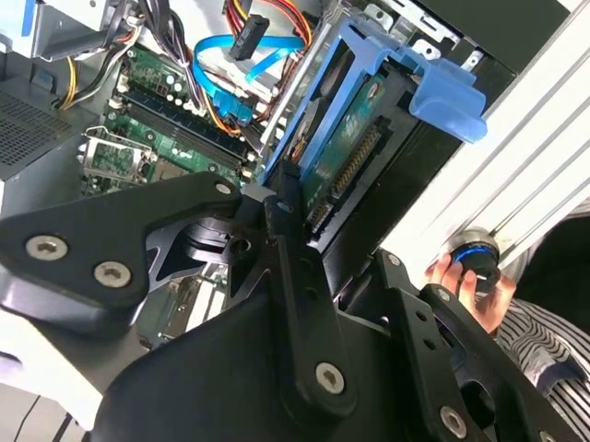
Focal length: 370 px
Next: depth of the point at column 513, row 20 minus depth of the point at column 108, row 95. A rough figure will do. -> About -0.20 meters
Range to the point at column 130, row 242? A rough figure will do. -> About 0.08 meters
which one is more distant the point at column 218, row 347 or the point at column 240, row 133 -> The point at column 240, row 133
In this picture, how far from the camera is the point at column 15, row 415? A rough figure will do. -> About 1.25 meters
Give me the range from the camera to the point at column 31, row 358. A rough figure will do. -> About 0.06 meters
